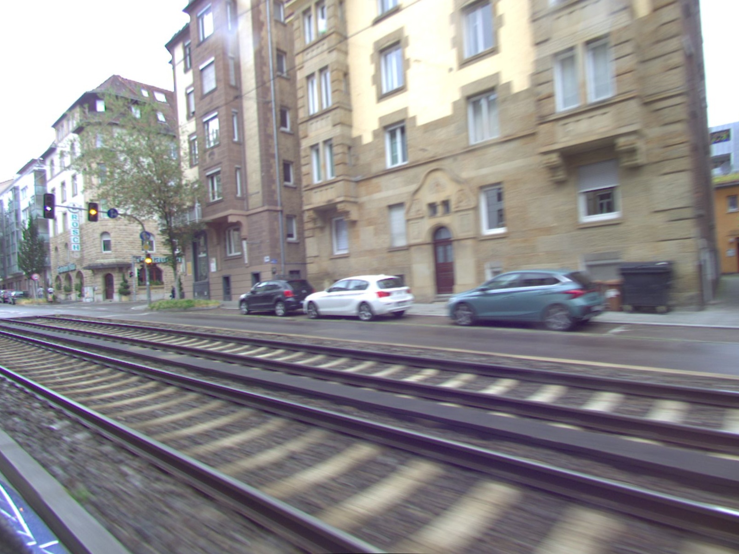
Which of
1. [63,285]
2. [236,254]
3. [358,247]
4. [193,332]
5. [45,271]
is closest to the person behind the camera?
[193,332]

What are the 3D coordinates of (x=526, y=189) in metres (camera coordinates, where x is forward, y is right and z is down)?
(15.82, 5.44, -2.95)

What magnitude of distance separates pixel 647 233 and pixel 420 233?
8.14m

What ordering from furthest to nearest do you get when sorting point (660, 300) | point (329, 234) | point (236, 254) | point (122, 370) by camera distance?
point (236, 254) > point (329, 234) > point (660, 300) > point (122, 370)

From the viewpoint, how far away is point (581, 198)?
14.8m

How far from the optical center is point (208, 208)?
28804 mm

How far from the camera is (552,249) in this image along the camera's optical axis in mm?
15279

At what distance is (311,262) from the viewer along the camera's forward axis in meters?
23.5

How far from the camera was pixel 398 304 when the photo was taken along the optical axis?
48.0ft

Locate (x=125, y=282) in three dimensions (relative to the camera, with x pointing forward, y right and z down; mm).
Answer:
(45371, -23810, 501)

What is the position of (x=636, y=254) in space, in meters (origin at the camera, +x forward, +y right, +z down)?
(13.57, 7.94, -0.66)

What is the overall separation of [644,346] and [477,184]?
9.31 metres

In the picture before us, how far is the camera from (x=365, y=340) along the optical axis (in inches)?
491

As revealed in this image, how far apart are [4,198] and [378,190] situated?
282 ft

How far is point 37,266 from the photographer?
157 feet

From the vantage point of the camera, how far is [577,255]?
48.4 ft

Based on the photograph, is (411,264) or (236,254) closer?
(411,264)

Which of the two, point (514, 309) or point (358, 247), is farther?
point (358, 247)

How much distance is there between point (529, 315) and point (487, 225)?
6.81 metres

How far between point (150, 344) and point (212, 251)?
655 inches

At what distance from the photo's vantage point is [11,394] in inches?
298

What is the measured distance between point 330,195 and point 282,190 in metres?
6.62
